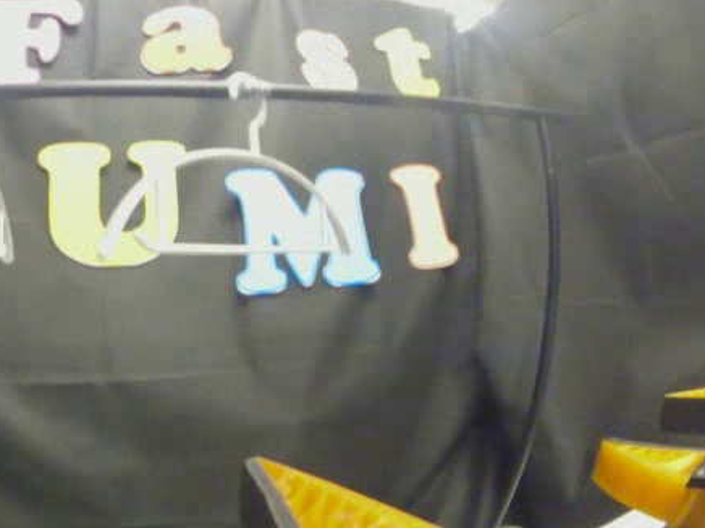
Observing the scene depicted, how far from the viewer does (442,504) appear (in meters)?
1.35

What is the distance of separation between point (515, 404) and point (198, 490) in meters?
0.83

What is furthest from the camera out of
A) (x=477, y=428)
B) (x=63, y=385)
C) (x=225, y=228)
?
(x=477, y=428)

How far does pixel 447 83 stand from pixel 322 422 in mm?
1065

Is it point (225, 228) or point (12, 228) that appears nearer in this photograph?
point (12, 228)

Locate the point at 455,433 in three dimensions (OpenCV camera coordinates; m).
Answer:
(0.316, 0.488, 1.301)

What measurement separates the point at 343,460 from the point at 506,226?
0.77m

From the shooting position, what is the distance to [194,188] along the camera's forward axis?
113.2 cm

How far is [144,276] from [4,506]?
2.167 ft

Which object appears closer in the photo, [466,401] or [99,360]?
[99,360]

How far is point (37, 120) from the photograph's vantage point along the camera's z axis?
97.4 centimetres

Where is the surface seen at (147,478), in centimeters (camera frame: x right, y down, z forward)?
(-37.2, 52.3, 94.7)

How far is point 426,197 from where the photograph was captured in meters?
1.28

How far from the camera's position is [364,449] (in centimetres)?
117.1

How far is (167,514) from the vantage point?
963mm

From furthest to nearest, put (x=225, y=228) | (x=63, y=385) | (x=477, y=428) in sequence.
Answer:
1. (x=477, y=428)
2. (x=225, y=228)
3. (x=63, y=385)

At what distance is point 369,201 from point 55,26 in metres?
0.93

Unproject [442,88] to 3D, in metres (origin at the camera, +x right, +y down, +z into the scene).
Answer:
(0.298, -0.537, 1.417)

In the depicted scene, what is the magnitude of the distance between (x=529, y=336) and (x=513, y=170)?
0.51 m

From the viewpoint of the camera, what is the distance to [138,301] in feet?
3.22

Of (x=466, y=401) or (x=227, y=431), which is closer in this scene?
(x=227, y=431)

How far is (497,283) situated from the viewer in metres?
1.32

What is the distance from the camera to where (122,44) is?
3.622 ft
